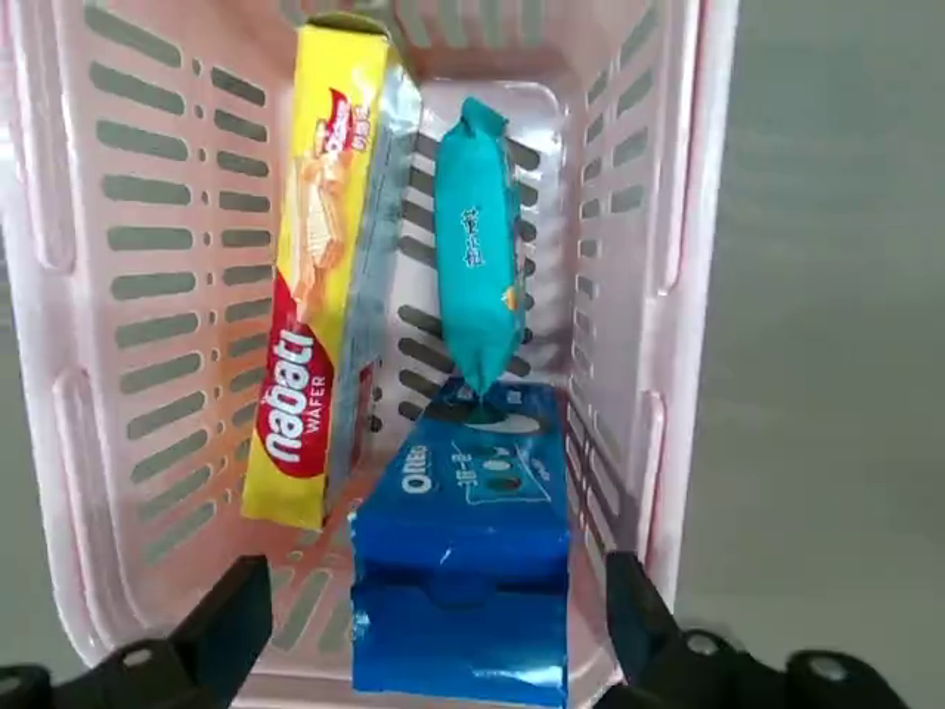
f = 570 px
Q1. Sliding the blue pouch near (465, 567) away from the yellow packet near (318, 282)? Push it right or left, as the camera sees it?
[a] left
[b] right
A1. [b]

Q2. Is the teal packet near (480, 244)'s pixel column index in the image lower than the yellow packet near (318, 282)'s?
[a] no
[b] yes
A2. [a]

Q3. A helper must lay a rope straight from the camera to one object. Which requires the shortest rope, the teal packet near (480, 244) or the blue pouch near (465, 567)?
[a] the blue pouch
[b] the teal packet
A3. [a]

